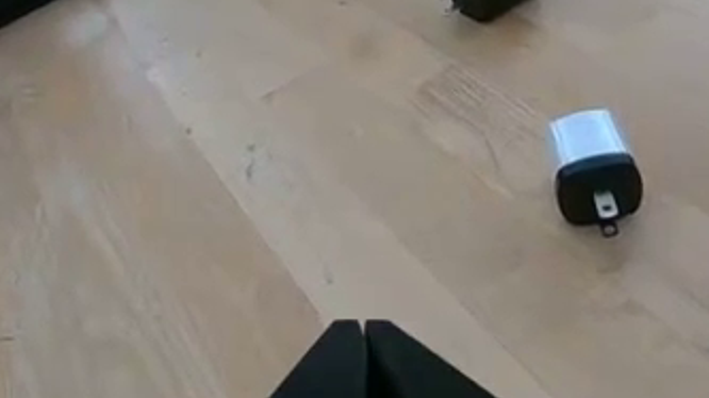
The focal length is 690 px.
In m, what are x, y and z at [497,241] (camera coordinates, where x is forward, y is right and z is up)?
(0.284, 0.056, -0.017)

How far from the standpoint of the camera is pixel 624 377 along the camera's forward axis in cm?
22.9

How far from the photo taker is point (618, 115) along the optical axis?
0.318m

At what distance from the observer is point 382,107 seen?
1.204ft

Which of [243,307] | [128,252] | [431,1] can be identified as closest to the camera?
[243,307]

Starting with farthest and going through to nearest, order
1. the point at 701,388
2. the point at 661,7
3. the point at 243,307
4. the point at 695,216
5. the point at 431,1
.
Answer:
the point at 431,1 → the point at 661,7 → the point at 243,307 → the point at 695,216 → the point at 701,388

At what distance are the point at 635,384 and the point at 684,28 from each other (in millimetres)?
199

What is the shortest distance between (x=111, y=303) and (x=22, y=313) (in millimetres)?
51

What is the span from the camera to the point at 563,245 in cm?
27.4

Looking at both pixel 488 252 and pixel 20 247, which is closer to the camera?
pixel 488 252

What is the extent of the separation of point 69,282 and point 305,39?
0.209 metres

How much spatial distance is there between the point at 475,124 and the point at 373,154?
5.0 centimetres

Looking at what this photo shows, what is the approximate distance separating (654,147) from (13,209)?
337 mm

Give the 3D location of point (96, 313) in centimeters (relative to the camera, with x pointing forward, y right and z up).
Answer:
(31.0, -12.0, -5.3)

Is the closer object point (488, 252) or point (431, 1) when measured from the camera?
point (488, 252)

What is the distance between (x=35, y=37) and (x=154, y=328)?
37.7 cm

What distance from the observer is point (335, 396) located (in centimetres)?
7.7

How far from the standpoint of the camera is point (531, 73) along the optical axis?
1.167 ft

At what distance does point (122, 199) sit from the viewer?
0.370 m

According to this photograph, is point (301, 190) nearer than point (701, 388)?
No

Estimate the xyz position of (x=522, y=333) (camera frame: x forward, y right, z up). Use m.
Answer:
(0.251, 0.059, -0.048)

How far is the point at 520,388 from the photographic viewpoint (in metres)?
0.235

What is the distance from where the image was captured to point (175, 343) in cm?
28.6
